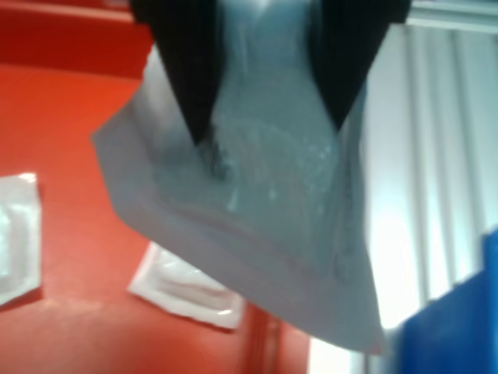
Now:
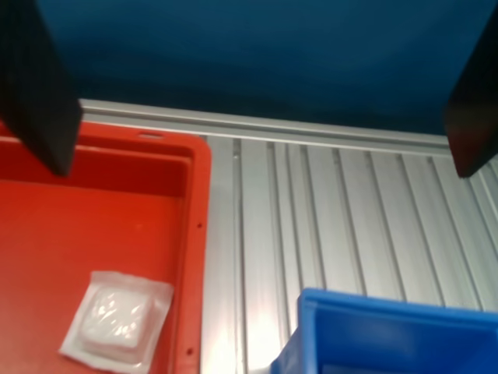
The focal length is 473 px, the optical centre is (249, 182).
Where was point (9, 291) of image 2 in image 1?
[68, 210]
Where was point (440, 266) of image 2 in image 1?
out of view
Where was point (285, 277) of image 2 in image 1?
[420, 209]
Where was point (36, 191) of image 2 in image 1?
[99, 90]
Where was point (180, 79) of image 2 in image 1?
out of view
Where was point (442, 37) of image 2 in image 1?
out of view
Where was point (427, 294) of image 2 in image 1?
out of view
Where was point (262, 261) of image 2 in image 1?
[387, 187]
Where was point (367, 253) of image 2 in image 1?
out of view
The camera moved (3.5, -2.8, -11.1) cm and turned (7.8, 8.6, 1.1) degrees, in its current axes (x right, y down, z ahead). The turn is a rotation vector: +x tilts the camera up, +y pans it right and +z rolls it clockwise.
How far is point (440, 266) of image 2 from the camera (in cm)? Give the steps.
Match in image 1: out of view, so can't triangulate
Depth by eye ≈ 49.9 cm
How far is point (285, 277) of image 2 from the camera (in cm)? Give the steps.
Match in image 1: (420, 209)
Lens distortion: small
With the camera's turn undone = (420, 209) rotated by (-7.8, -8.6, -1.1) degrees = (346, 270)
Shift in x = 346 − 285 = 61 px
Pixels from centre = 346 − 249 = 97 px
Depth = (focal length × move right − pixels from centre × move ahead) / shift = (473 × 3.5 − 97 × (-11.1)) / 61 = (1655.5 − (-1076.7)) / 61 = 2732.2 / 61 = 44.8 cm
